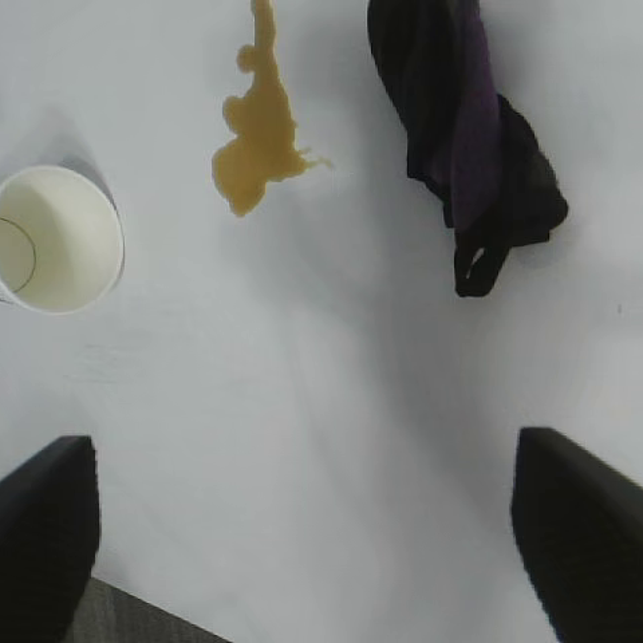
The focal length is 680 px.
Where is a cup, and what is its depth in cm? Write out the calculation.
Pixel: (51, 237)
Endpoints: (35, 311), (70, 170)
Span in the image = sqrt((70 - 35)^2 + (311 - 170)^2) = 145 px
Actual span: about 8.5 cm
Depth = focal length * actual span / span in the image = 680 * 8.5 / 145 = 39.9 cm
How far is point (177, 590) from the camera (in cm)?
43.4
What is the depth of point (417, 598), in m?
0.329
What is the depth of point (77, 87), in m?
0.424
